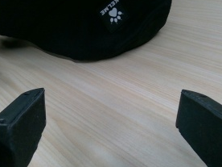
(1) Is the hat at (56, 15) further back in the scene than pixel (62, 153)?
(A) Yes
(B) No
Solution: A
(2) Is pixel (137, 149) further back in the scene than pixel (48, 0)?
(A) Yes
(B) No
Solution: B
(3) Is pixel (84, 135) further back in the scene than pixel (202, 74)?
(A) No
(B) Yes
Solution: A
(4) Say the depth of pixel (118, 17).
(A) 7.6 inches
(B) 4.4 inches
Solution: A
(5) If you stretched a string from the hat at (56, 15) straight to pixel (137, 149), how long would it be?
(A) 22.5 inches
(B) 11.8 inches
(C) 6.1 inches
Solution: C
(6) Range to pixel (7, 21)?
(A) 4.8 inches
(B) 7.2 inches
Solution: B
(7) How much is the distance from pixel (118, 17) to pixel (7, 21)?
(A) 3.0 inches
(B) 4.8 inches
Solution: B
